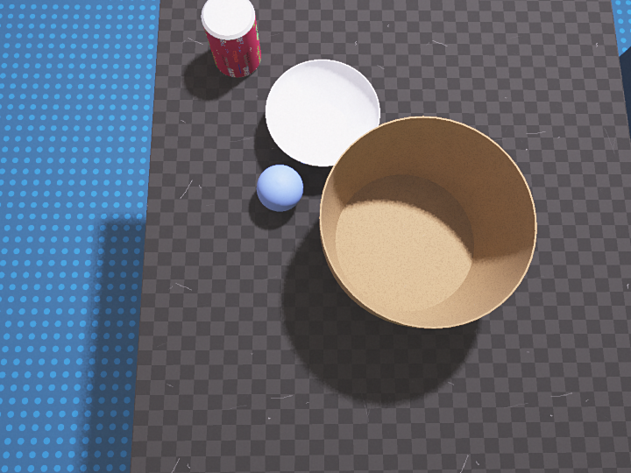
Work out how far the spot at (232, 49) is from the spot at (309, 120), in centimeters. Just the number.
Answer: 15
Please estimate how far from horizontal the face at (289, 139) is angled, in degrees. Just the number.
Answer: 45
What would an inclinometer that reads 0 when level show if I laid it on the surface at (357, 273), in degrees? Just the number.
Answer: 0
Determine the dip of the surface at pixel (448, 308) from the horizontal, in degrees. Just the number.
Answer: 73
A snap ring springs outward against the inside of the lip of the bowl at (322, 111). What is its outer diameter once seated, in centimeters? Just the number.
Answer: 16
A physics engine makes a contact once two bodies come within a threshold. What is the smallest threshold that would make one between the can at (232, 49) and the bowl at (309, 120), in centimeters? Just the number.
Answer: 6
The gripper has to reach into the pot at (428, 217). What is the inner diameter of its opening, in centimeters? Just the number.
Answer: 26
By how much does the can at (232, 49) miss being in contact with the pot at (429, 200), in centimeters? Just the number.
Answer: 23
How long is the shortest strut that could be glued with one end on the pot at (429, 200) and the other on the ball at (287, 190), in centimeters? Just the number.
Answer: 5
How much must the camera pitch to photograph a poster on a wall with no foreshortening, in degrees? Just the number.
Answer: 78
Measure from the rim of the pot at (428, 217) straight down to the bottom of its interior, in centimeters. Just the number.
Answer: 14
